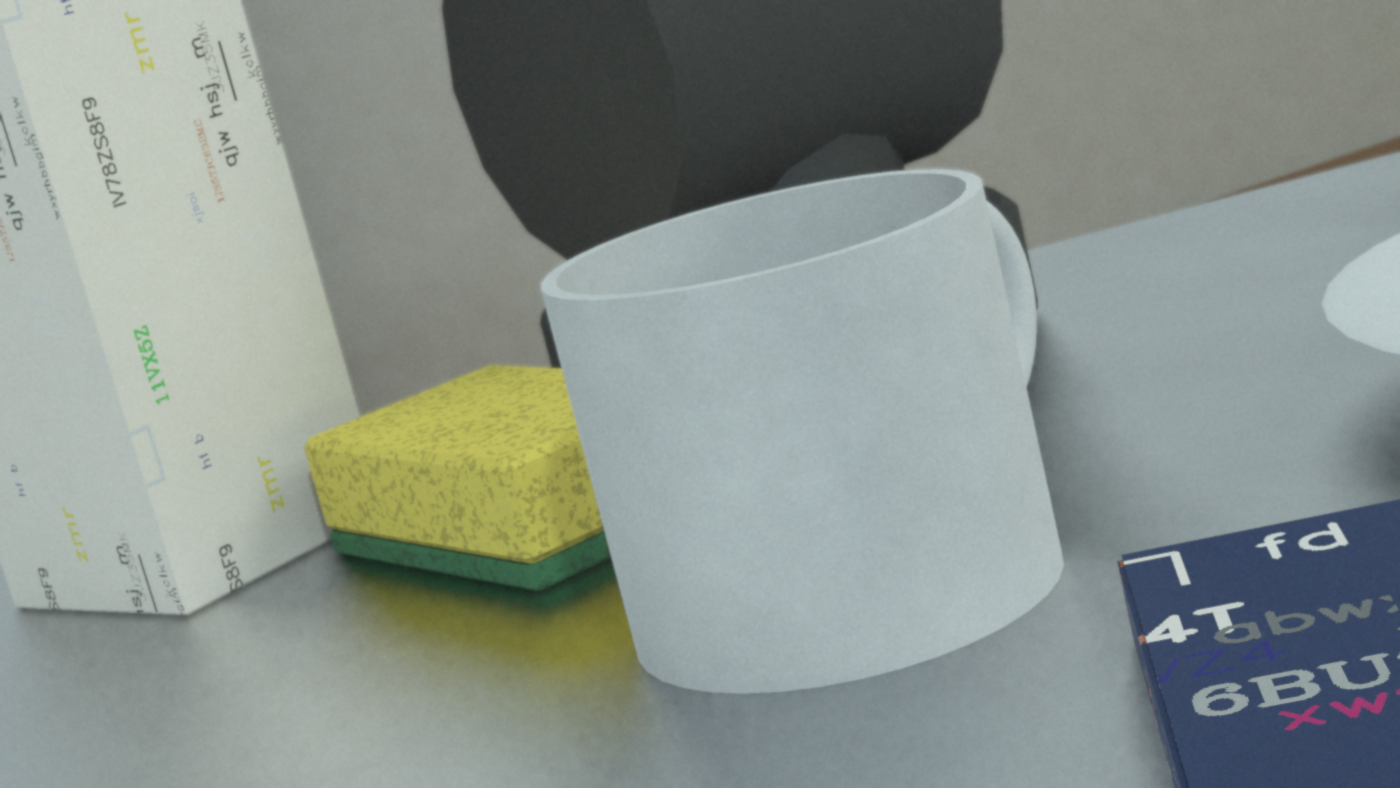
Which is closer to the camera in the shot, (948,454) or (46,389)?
(948,454)

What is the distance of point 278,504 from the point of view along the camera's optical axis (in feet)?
1.910

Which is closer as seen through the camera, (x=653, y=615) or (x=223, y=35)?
(x=653, y=615)

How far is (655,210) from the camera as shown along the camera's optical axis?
58.7 cm

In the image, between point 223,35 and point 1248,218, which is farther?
point 1248,218

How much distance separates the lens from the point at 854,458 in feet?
1.331

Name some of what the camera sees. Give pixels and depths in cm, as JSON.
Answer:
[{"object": "mug", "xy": [812, 429], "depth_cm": 40.4}]

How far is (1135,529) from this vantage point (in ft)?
1.497

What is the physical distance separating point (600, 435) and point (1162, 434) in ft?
0.486

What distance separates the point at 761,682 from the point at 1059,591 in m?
0.060

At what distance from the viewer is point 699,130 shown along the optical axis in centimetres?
57.1

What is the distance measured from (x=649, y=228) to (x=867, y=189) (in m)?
0.045

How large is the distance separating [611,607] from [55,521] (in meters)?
0.171

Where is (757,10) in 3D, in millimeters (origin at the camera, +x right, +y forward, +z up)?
(14, 577, 96)

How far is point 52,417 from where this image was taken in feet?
1.856

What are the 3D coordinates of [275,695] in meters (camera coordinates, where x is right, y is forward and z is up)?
(-0.089, 0.485, -0.063)

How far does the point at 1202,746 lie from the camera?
12.53 inches

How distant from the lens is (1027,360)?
1.624ft
